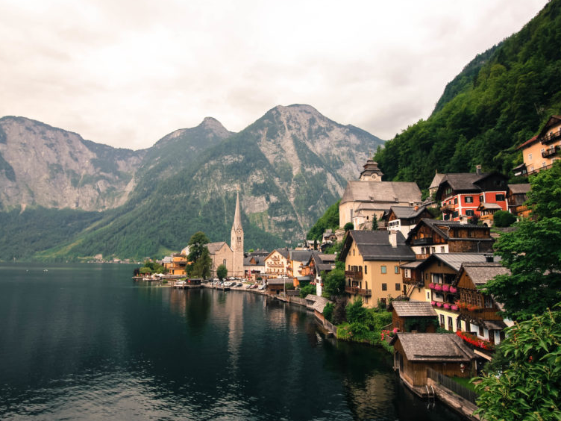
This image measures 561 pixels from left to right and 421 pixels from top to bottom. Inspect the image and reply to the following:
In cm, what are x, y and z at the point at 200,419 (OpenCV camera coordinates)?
(-683, 1769, 3124)

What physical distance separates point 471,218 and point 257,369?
155 ft

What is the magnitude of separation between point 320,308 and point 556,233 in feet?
166

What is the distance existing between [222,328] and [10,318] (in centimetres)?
4374

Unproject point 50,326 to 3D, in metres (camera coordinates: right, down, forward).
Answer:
(-41.86, 21.08, 65.80)

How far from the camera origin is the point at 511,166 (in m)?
79.8

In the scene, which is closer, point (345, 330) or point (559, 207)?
point (559, 207)

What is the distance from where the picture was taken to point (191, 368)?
44.8m

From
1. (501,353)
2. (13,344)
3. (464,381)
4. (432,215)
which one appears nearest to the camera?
(501,353)

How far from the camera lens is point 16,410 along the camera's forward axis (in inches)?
1254

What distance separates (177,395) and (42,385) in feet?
49.1

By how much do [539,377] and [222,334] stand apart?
57.4 m

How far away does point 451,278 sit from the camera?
44782 mm

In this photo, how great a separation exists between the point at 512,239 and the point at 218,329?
51.1m

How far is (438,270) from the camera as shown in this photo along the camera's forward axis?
4739 centimetres

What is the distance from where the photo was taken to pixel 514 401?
11.6 meters

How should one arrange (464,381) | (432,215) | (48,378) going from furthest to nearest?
(432,215), (48,378), (464,381)

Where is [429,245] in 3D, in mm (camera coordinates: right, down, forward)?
(21919, 5259, 56354)

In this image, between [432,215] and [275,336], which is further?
[432,215]

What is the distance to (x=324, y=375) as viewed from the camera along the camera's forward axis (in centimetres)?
4161

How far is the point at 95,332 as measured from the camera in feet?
205

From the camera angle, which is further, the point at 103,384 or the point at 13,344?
the point at 13,344

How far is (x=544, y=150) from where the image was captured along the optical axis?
214 ft
